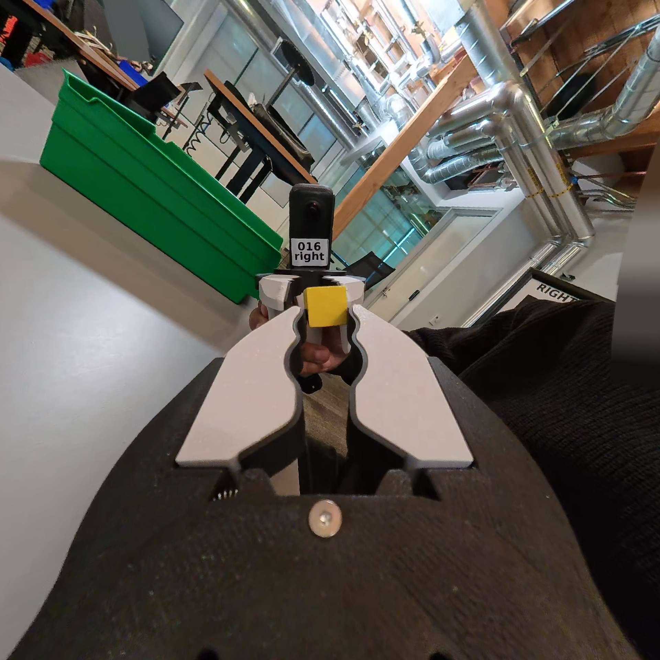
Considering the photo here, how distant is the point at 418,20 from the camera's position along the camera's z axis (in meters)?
2.21

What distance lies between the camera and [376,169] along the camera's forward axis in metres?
2.72

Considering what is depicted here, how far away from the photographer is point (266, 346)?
99 mm

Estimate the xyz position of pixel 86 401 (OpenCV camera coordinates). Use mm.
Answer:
(-136, 40, 155)

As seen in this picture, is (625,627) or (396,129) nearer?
(625,627)

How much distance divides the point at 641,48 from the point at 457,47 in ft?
4.27

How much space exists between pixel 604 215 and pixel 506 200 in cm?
87.7

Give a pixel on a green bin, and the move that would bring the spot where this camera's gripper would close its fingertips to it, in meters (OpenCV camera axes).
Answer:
(143, 185), offset (-0.221, -0.161, 0.185)

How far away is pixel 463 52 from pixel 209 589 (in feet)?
12.14

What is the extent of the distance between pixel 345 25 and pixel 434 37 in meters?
2.08

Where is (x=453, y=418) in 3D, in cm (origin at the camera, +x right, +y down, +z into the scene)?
(3.2, 2.3, 7.2)

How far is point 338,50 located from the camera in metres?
3.72

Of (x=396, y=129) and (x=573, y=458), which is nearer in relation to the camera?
(x=573, y=458)

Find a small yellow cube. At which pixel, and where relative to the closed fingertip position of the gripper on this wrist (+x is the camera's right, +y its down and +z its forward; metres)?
(326, 306), offset (-0.001, -0.002, -0.007)

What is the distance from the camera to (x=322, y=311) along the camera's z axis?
5.38 inches

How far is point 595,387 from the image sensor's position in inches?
9.84

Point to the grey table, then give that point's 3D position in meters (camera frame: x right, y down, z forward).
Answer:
[89, 357], at (-0.153, 0.017, 0.177)

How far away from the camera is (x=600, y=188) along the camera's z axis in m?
2.63

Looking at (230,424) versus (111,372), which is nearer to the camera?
(230,424)

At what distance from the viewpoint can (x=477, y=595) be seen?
4.1 cm
